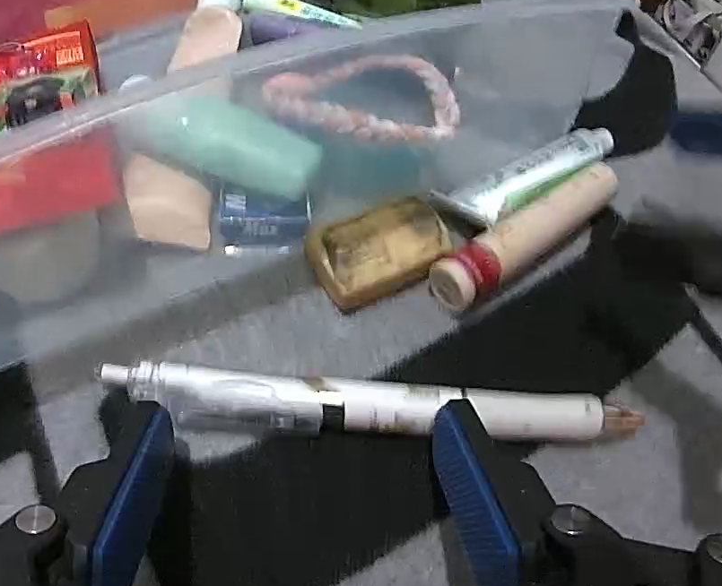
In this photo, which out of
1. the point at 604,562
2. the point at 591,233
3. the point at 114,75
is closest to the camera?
the point at 604,562

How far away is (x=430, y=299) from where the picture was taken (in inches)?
6.27

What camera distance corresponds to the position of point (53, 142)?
0.09 m

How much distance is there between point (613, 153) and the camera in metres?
0.21

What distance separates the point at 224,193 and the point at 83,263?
0.04m

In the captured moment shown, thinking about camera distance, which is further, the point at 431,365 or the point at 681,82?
the point at 681,82

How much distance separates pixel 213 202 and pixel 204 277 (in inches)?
1.16

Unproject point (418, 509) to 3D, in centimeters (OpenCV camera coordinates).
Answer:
(1.5, 5.2, 12.5)

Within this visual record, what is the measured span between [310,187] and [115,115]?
6.1cm

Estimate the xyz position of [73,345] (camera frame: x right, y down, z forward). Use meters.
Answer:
(-0.080, 0.015, 0.139)

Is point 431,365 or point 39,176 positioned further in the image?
point 431,365

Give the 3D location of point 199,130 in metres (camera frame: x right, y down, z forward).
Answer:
(-0.033, -0.033, 0.106)

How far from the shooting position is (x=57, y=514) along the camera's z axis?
71 mm

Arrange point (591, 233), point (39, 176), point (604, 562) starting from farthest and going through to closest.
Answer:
point (591, 233), point (39, 176), point (604, 562)

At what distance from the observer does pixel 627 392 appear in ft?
0.48

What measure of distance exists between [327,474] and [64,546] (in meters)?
0.07

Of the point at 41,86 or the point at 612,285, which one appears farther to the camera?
the point at 612,285

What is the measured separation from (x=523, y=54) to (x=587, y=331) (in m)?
0.08

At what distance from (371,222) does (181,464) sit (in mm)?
86

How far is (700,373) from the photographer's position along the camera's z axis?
153mm

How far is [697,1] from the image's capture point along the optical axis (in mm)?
1142

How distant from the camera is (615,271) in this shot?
6.78 inches

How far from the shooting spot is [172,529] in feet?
0.38
